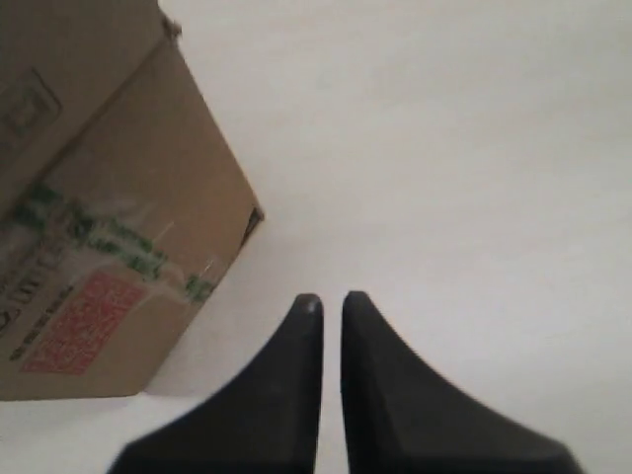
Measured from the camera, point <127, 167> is 6.3in away.
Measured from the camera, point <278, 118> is 13.4in away.
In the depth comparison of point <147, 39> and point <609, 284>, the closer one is point <147, 39>.
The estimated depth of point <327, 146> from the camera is 13.0in.
